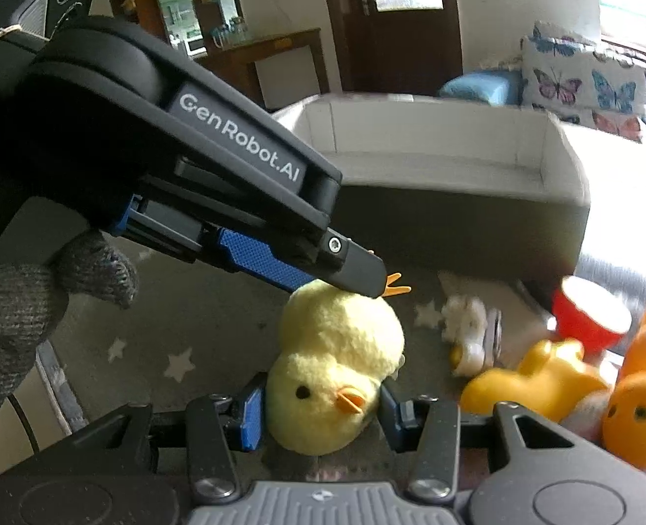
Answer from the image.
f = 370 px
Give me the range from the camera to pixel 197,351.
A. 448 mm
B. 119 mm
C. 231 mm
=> C.
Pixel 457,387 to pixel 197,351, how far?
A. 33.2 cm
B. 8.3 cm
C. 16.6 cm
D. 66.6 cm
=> C.
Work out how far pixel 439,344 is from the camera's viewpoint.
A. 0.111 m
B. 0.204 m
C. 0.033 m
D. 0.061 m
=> B.
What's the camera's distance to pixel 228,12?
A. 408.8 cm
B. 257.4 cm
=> B.
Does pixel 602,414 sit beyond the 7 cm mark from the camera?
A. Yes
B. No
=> A.
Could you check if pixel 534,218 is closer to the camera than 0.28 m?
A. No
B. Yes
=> B.
